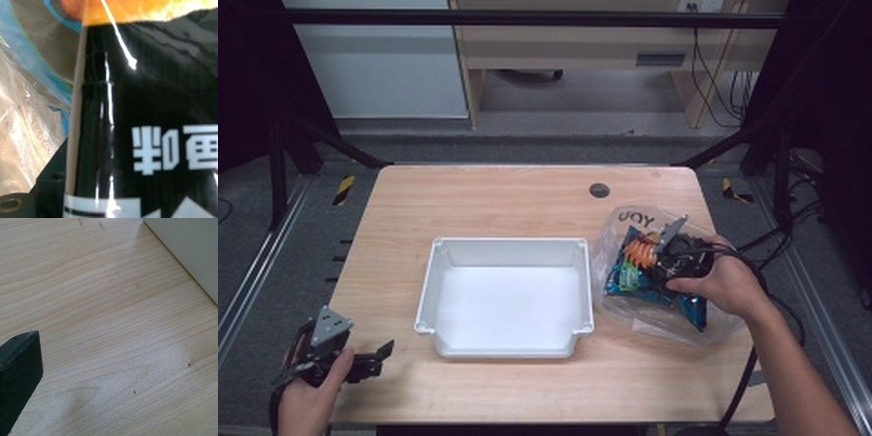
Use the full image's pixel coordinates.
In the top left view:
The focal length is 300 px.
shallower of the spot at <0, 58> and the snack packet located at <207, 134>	the snack packet located at <207, 134>
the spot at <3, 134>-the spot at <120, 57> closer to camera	the spot at <120, 57>
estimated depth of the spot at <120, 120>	5.6 centimeters
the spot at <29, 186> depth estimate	15.0 centimeters
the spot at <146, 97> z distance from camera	5.6 centimeters
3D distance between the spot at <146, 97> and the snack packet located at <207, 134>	1.3 centimeters
